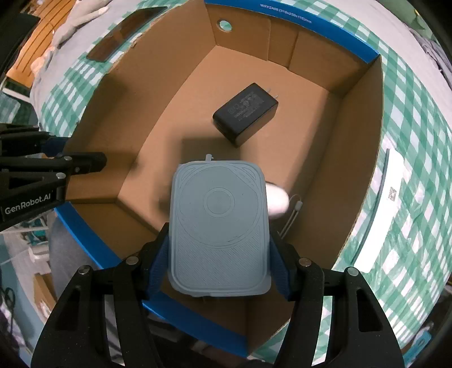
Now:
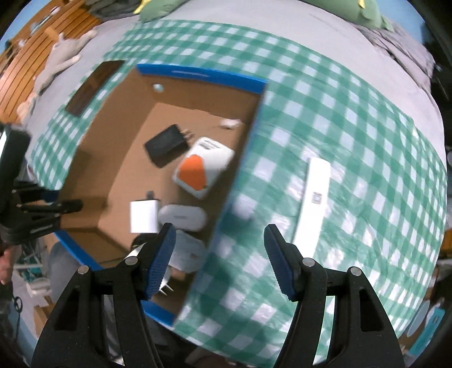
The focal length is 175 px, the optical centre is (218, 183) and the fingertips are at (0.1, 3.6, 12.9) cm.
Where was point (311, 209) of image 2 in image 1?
[387, 205]
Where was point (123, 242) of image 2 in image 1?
[154, 219]
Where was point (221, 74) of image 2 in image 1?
[325, 22]
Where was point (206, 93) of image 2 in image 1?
[294, 44]
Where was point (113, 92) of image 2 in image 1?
[162, 19]
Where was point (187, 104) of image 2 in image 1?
[260, 52]
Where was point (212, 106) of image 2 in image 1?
[294, 61]
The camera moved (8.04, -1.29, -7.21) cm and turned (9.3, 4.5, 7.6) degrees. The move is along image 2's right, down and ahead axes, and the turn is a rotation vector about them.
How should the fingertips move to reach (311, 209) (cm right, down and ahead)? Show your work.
In image 1: (387, 205)
Lens distortion: too large to triangulate
Estimated depth ≈ 24.0 cm
Right of the camera ≈ 14.3 cm
Down from the camera ≈ 4.0 cm
Offset = (right, down, depth) - fingertips = (14.3, 4.0, 24.0) - (0.1, 3.6, 12.9) = (14.2, 0.4, 11.1) cm
Is that point where the fingertips would close? no
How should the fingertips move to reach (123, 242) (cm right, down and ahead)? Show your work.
In image 1: (154, 219)
Lens distortion: too large to triangulate
Estimated depth ≈ 26.8 cm
Right of the camera ≈ -17.1 cm
Down from the camera ≈ 10.5 cm
Offset = (right, down, depth) - fingertips = (-17.1, 10.5, 26.8) - (0.1, 3.6, 12.9) = (-17.2, 6.9, 13.9) cm
Is that point where the fingertips would close? no
